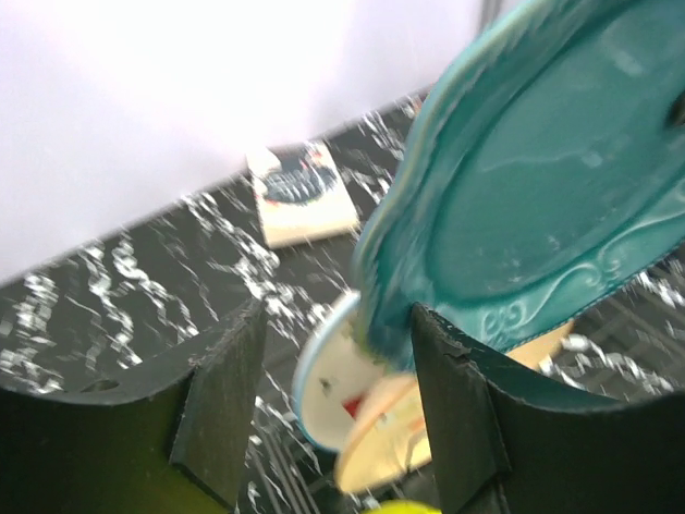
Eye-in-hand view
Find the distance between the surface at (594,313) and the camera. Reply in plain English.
It's roughly 0.461 meters from the lens.
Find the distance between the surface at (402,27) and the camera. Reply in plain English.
It's roughly 0.750 meters from the lens.
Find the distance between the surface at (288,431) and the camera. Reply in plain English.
It's roughly 0.394 meters from the lens.
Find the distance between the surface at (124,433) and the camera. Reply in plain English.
It's roughly 0.054 meters from the lens.
